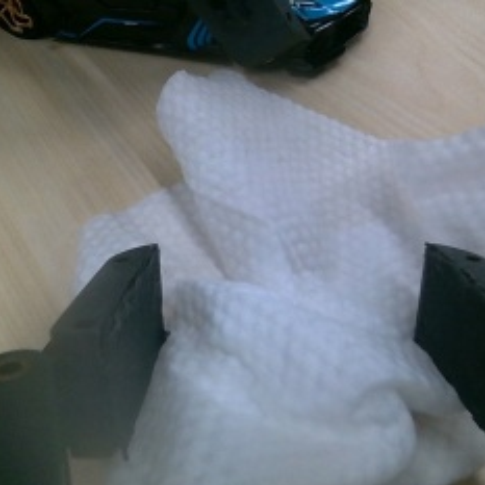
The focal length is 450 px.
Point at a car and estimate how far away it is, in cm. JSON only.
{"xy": [290, 34], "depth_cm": 13.3}
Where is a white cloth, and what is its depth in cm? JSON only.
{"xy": [302, 409], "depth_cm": 8.0}
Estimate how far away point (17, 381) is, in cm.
5.8
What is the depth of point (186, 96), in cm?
12.7
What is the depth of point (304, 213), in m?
0.11
